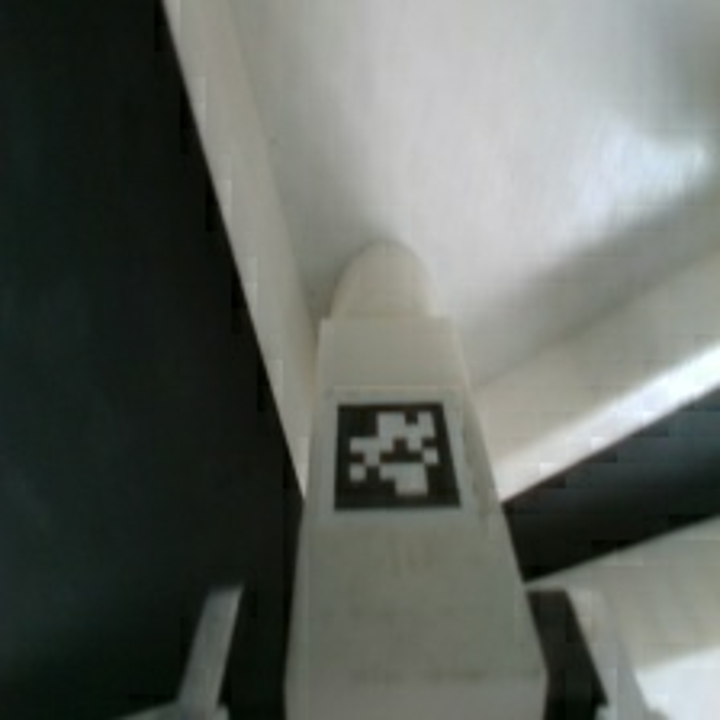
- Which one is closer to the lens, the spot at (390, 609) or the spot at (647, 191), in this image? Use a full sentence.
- Of the two, the spot at (390, 609) and the spot at (647, 191), the one nearest the camera is the spot at (390, 609).
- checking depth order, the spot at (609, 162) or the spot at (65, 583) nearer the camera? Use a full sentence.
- Of the spot at (609, 162) and the spot at (65, 583), the lower depth value goes to the spot at (609, 162).
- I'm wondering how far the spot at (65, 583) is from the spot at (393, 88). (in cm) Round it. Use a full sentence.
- The direct distance between the spot at (393, 88) and the spot at (65, 583) works out to 15 cm.
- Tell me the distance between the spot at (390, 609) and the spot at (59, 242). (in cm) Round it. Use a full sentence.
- A straight line from the spot at (390, 609) to the spot at (59, 242) would be 13 cm long.
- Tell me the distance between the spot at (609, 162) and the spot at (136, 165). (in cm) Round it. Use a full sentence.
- The real-world distance between the spot at (609, 162) and the spot at (136, 165) is approximately 13 cm.
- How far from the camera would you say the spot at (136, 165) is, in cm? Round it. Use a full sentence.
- Measured from the camera, the spot at (136, 165) is 14 cm away.
